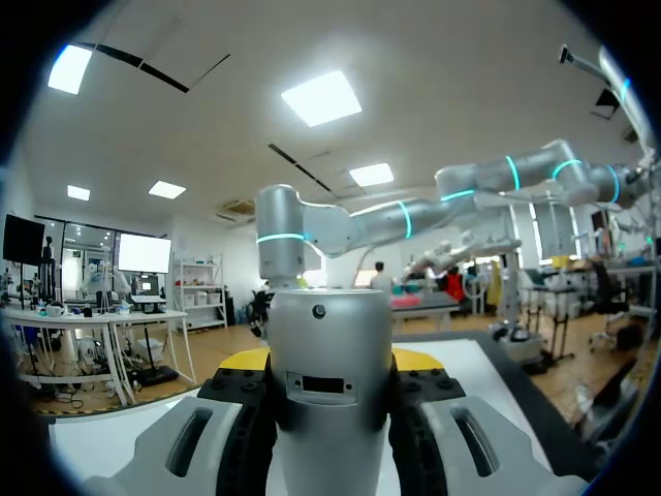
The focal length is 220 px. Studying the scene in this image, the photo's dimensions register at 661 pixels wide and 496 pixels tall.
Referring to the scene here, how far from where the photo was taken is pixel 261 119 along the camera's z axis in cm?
188.5

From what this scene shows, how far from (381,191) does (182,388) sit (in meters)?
4.299

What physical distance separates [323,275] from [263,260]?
16.821 ft

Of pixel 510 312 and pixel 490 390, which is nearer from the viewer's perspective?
pixel 490 390

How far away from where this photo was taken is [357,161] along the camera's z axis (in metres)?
2.949

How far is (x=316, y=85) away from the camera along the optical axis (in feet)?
4.735

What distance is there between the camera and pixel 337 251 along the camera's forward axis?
1.691 feet

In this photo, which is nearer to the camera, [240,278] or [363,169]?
[363,169]

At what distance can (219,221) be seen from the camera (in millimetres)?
4867

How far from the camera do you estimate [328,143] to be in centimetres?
246.8

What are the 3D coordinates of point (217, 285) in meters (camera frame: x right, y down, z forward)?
(-2.703, 0.696, 4.470)

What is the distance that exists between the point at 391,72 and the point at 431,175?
2.261 metres

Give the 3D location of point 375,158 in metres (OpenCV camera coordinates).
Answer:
(0.568, -1.377, 2.871)

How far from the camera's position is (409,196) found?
13.192ft

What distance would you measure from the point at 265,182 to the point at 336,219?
3.245m

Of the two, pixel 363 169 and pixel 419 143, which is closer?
pixel 419 143

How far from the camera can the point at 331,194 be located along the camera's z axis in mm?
4074

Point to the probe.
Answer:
(331, 342)
